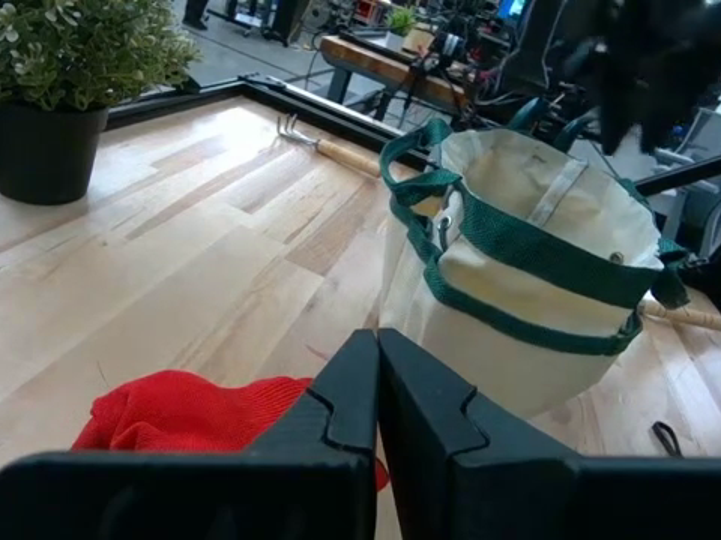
camera range to the glove at (x=212, y=422) = 18 centimeters
the spot at (x=86, y=179) depth from viewpoint = 37 centimeters
relative depth the spot at (x=30, y=183) wrt the spot at (x=20, y=266) = 4 centimeters
